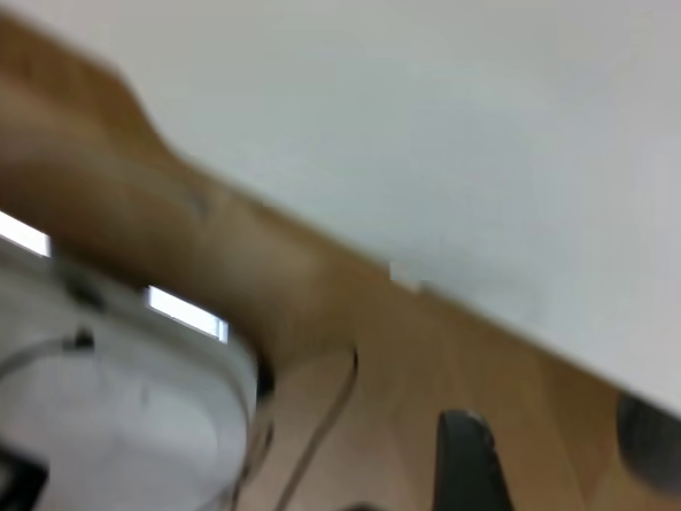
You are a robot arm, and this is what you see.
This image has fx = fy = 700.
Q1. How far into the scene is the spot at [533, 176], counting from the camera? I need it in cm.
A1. 39.5

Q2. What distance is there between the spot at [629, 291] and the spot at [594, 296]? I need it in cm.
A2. 2.1

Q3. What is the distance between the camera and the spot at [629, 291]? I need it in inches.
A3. 15.9

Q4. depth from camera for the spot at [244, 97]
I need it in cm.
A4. 38.0

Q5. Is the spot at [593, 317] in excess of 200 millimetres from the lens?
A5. Yep

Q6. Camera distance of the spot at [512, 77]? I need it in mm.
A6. 389

